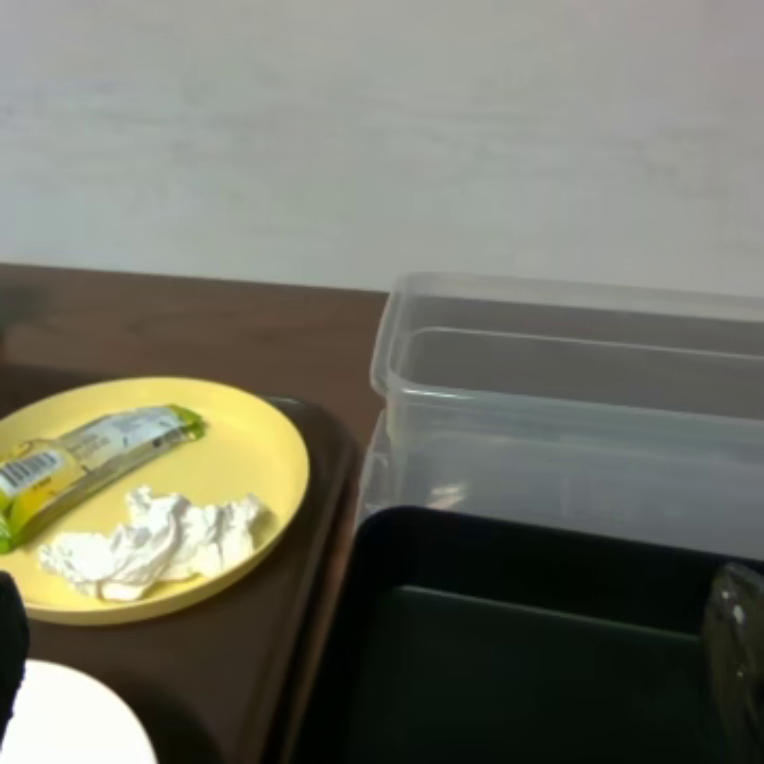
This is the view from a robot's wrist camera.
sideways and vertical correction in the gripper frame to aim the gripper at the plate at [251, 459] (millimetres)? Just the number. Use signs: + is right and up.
[-58, -132]
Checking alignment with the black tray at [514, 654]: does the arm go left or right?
right
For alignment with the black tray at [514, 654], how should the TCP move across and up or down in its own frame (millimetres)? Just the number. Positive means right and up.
[69, -156]
